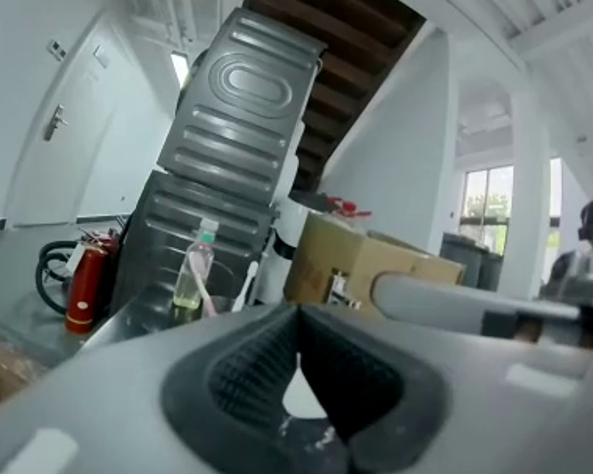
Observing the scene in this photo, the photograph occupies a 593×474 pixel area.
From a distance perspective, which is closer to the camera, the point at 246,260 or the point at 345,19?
the point at 246,260

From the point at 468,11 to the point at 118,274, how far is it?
236.1cm

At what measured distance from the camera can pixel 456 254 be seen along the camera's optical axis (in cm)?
132.4

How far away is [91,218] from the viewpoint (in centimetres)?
245.7

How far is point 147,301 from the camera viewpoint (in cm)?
46.6

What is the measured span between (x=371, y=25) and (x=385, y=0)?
0.722 ft

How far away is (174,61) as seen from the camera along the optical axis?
6.913 ft

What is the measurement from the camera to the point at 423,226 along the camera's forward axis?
1.197 meters

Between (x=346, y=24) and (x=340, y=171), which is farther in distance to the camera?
(x=340, y=171)

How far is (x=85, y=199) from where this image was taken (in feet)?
7.179

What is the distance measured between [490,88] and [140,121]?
166.22 inches

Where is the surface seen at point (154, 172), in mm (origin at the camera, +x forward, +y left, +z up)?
(773, 533, 222)

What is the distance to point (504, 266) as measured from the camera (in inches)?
55.50

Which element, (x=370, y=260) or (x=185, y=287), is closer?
(x=185, y=287)

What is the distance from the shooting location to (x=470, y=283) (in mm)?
1450

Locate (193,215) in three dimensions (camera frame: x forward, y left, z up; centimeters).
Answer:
(83.8, 38.6, 7.3)

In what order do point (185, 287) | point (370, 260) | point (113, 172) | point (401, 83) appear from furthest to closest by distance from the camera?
point (113, 172) → point (401, 83) → point (370, 260) → point (185, 287)

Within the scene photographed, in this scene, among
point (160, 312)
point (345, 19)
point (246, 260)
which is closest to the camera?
point (160, 312)

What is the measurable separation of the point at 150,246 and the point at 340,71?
182.7 centimetres

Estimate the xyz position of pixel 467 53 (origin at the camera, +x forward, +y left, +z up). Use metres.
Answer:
(1.207, -1.321, 1.300)

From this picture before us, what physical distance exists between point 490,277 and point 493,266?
8.6 cm

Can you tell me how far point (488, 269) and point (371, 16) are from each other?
81.68 inches

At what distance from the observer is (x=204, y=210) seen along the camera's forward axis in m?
0.846
